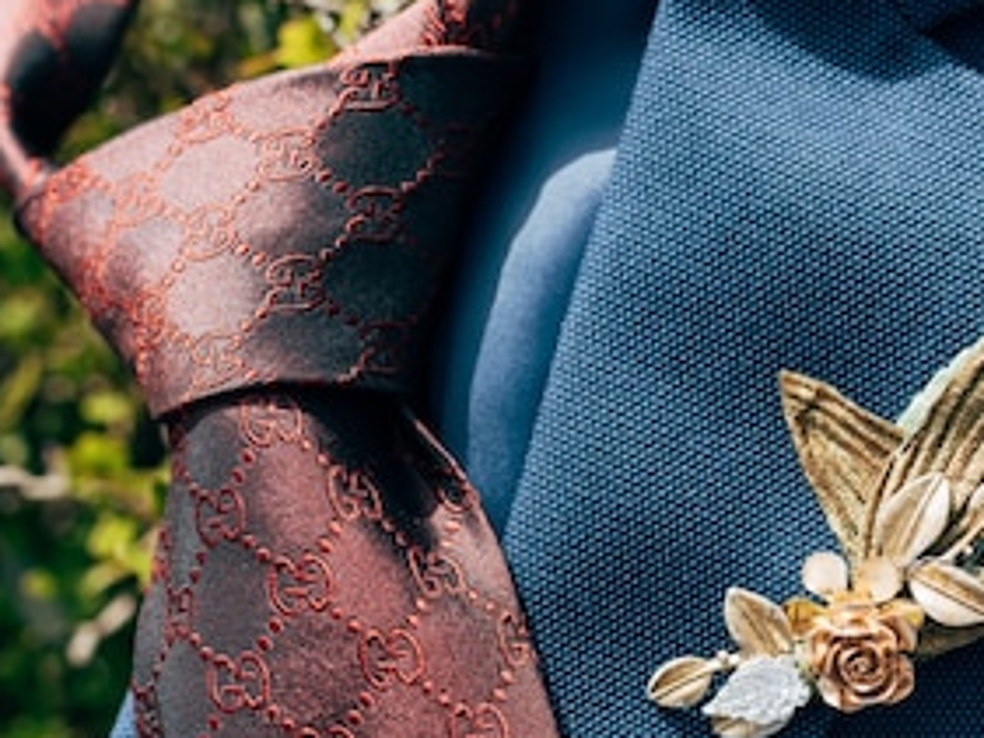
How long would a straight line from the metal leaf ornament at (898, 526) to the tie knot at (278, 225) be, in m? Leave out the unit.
0.076
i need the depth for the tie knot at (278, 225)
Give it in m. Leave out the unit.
0.330
